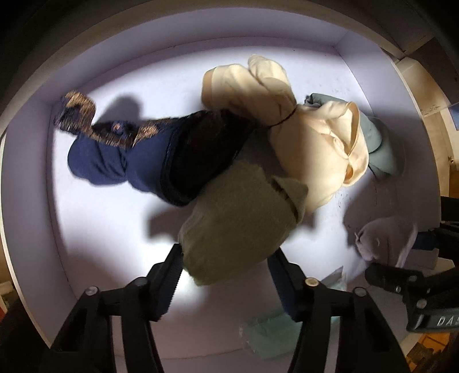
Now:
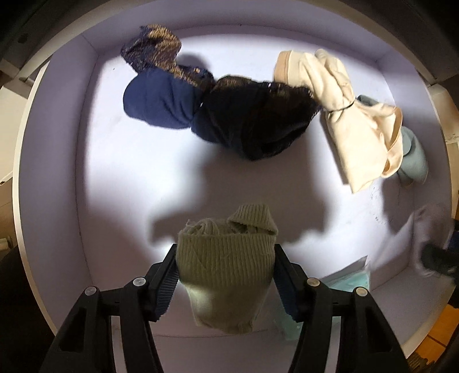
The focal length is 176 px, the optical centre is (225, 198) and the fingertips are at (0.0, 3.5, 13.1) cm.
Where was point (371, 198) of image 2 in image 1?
[339, 206]
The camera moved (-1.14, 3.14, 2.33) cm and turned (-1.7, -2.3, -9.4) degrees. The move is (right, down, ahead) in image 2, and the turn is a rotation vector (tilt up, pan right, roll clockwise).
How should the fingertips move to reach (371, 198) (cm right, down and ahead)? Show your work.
Match in image 1: (339, 206)
Lens distortion: too large to triangulate
Depth by eye ≈ 16.2 cm
Right of the camera ≈ 18.1 cm
Down from the camera ≈ -0.1 cm
From the fingertips = (right, down, depth) − fingertips = (18.1, -0.1, 16.2) − (0.0, 3.5, 13.1) = (18.1, -3.6, 3.1) cm
Between the fingers? no
